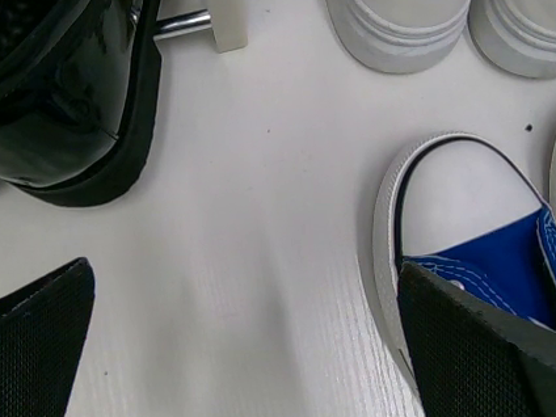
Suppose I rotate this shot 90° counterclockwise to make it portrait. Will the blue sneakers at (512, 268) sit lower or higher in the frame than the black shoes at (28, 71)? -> Higher.
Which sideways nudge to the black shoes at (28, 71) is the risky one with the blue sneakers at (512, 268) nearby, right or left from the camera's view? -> Right.
